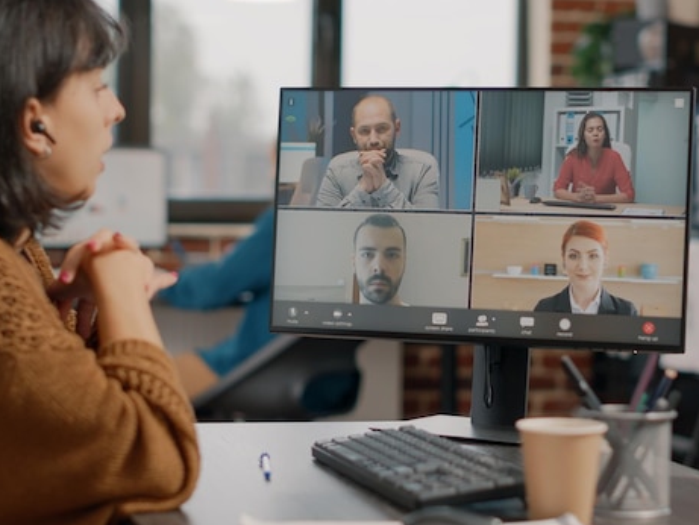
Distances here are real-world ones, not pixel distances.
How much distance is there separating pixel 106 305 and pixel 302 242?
1.20 feet

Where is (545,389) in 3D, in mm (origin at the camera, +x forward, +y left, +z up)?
(4769, -674, -437)

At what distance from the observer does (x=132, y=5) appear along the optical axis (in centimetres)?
452

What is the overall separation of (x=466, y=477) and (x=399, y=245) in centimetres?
39

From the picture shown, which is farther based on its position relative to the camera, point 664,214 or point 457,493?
point 664,214

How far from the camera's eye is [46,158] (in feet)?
4.63

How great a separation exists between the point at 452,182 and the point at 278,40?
10.2ft

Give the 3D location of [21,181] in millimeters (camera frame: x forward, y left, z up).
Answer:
(1361, 323, 80)

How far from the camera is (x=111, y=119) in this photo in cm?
146

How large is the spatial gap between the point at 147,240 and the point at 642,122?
2682 millimetres

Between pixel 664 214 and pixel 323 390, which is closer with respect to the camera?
pixel 664 214

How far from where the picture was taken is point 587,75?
14.7 ft

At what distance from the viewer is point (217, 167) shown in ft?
15.3

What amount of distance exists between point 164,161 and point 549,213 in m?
2.61

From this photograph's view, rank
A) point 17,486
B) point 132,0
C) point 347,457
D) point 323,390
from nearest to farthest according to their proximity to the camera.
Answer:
1. point 17,486
2. point 347,457
3. point 323,390
4. point 132,0

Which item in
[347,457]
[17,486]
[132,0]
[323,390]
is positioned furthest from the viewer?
[132,0]

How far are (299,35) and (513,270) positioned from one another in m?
3.17

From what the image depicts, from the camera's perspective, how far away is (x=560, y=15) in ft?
15.5

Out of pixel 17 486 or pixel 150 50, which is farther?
pixel 150 50

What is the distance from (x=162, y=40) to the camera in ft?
15.1

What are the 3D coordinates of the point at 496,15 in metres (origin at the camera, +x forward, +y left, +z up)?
(4.87, -0.52, 0.87)

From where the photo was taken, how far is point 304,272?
1.70m

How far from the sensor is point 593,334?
5.28ft
